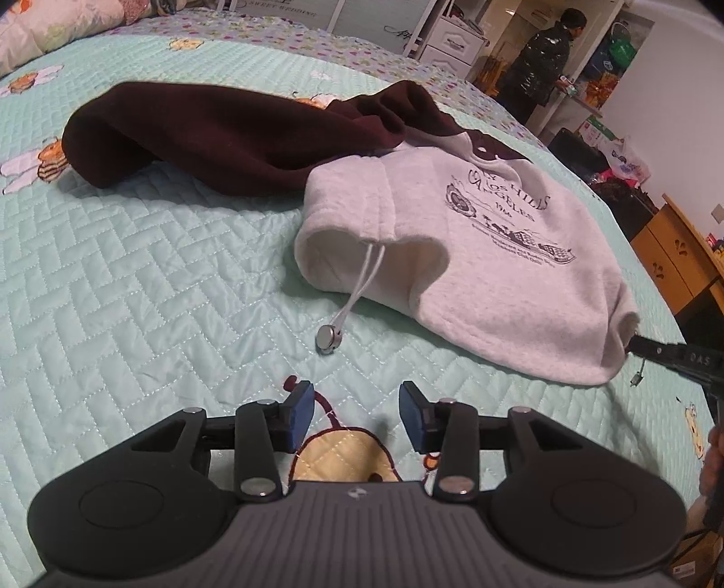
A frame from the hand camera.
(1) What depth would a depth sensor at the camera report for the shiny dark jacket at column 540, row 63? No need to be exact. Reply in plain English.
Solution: Depth: 1.42 meters.
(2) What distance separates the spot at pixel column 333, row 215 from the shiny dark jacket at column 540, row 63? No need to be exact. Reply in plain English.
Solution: About 2.22 meters.
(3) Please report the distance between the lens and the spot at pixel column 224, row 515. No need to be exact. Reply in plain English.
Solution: Its depth is about 0.05 meters.
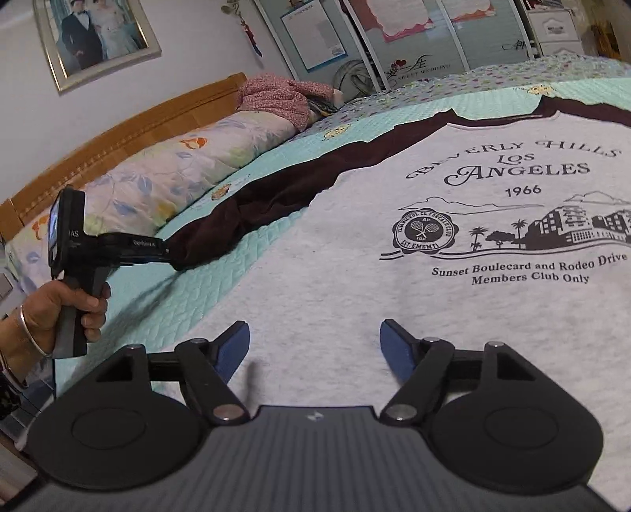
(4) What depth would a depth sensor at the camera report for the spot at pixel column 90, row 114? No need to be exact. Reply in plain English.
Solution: Depth: 1.06 meters.
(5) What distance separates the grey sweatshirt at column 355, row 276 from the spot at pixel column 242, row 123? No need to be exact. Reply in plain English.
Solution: About 1.07 meters.
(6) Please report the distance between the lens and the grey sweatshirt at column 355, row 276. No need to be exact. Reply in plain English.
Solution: Its depth is about 0.19 meters.
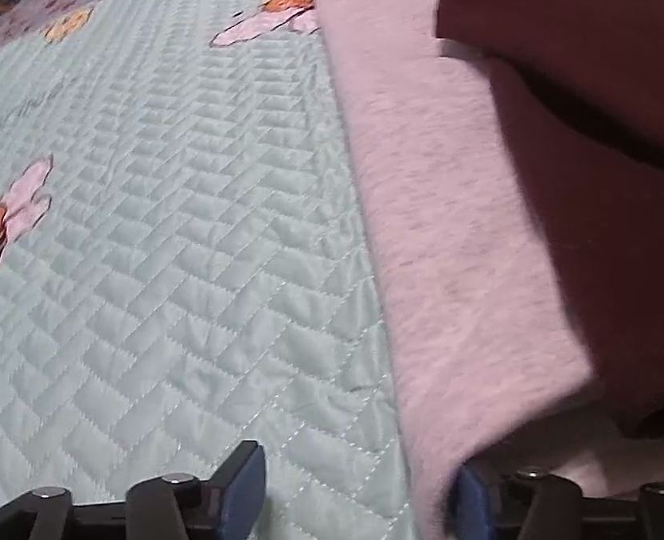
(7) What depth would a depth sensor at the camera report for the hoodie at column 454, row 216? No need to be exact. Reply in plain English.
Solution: Depth: 0.20 meters.
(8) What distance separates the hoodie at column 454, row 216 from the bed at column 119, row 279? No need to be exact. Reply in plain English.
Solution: About 0.15 meters.
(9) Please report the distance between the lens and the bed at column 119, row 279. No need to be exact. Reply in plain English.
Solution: Its depth is about 0.26 meters.
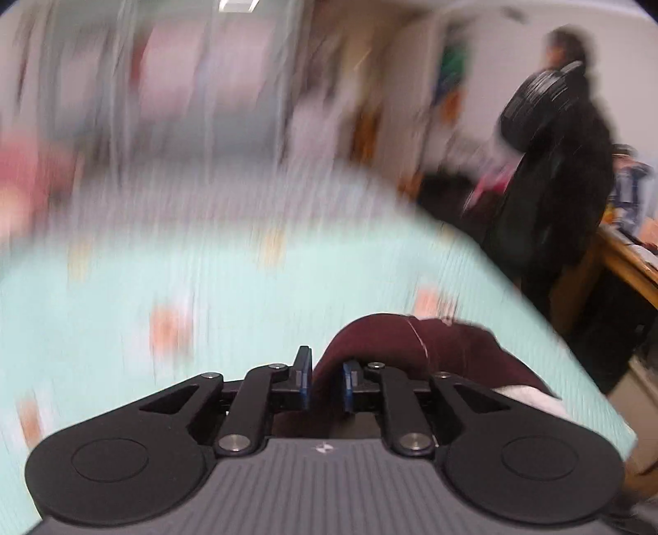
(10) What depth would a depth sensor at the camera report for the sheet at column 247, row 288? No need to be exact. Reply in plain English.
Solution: Depth: 0.67 meters.
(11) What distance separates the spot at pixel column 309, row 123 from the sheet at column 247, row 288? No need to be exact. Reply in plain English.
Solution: About 1.88 meters.
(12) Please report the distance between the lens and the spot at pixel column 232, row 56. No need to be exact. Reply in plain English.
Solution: Its depth is about 1.67 meters.
